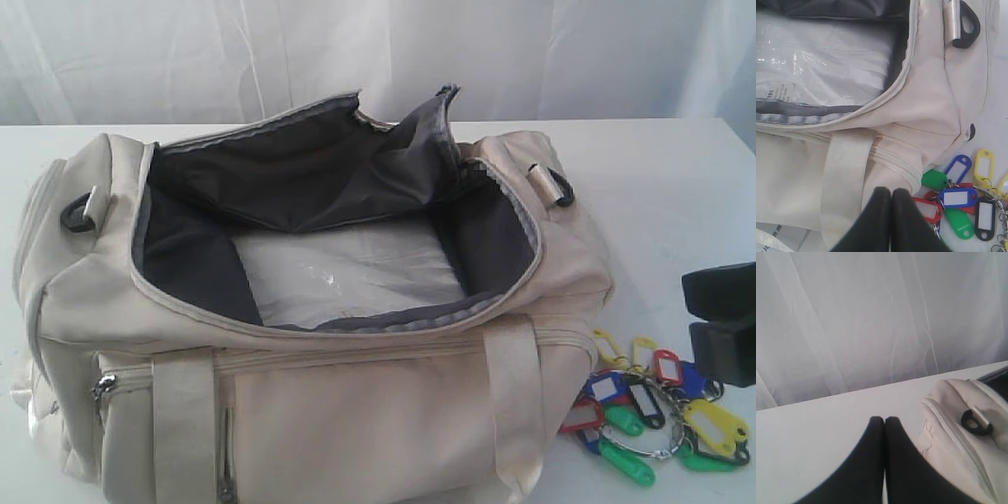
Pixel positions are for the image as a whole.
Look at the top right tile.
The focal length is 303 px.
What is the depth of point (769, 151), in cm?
29.5
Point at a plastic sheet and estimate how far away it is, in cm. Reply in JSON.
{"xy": [800, 63], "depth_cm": 37.7}
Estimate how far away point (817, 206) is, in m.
0.29
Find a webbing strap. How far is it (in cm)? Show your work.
Location: (846, 174)
Edge pixels: (821, 184), (862, 192)
Size in pixels = sqrt((862 - 821)**2 + (192 - 184)**2) = 42 px
Physical size ~ 3.7 cm
Depth = focal length * physical size / size in pixels = 303 * 3.7 / 42 = 26.7 cm
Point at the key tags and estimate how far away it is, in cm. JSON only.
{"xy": [984, 217], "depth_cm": 34.4}
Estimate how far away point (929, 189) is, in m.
0.37
